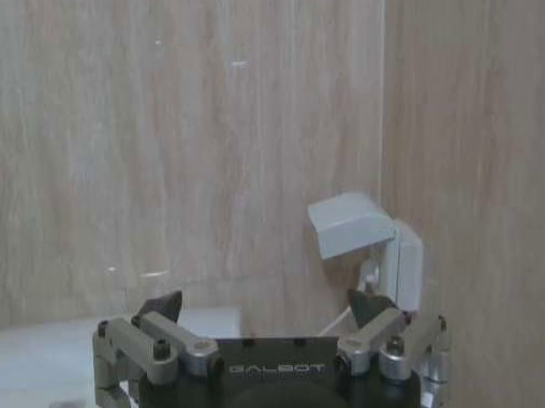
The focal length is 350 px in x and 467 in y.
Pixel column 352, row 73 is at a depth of 58.9 cm.
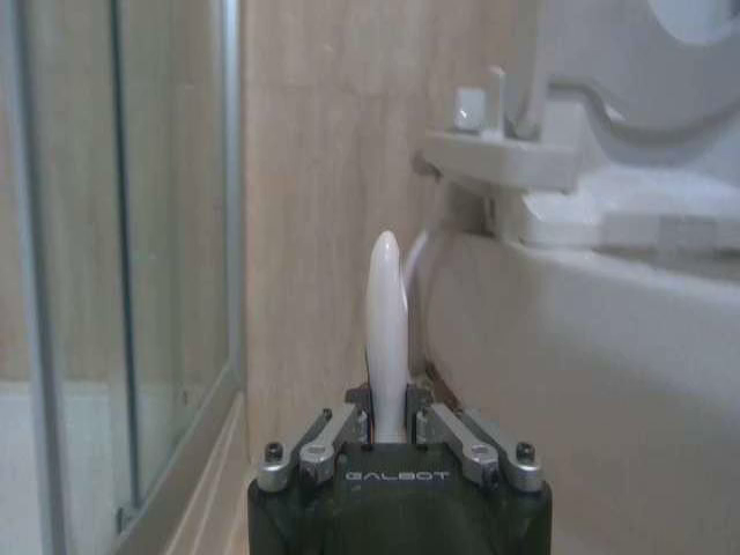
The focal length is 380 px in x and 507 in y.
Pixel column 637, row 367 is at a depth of 27.4 cm.
